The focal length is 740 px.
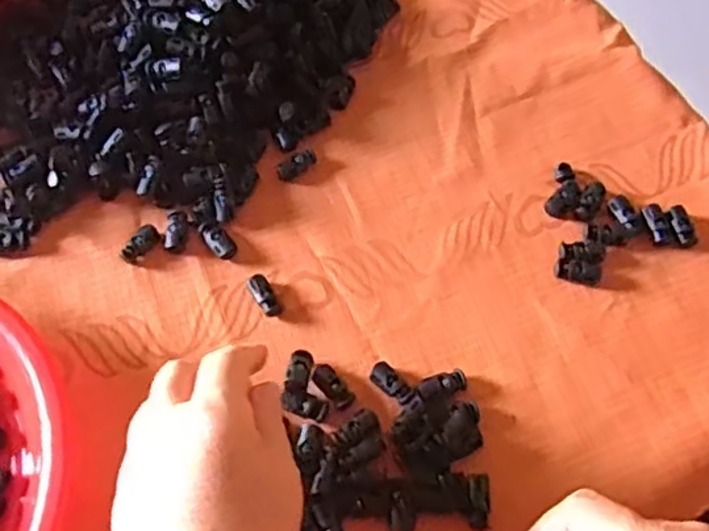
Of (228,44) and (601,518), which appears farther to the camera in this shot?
(228,44)

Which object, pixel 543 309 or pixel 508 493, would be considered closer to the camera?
pixel 508 493

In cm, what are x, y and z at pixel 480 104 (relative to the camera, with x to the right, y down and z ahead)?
(9.0, -11.5, 52.8)

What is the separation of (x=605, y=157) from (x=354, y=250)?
7.38 inches

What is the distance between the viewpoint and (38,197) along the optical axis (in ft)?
1.565

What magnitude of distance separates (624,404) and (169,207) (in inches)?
11.94

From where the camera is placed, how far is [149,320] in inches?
17.69

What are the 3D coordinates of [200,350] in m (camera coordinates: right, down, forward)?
(-0.091, 0.050, 0.439)

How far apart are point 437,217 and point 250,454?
8.96 inches

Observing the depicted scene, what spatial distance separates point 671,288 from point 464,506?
0.194 meters

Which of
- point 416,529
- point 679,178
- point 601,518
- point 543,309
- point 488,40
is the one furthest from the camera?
point 488,40

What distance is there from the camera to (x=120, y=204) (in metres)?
0.483

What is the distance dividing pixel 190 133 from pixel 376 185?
12.8 cm

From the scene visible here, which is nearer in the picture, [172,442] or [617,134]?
[172,442]

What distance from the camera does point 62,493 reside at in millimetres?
372

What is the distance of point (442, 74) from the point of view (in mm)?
539

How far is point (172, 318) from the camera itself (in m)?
0.449

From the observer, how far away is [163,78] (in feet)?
1.612

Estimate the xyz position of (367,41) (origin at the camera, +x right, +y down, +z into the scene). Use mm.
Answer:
(10, -166, 549)

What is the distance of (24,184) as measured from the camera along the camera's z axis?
47.7 centimetres

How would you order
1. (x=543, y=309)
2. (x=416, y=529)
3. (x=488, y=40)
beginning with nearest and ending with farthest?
1. (x=416, y=529)
2. (x=543, y=309)
3. (x=488, y=40)

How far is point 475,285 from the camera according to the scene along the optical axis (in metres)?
0.458

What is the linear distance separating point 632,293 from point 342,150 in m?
0.210
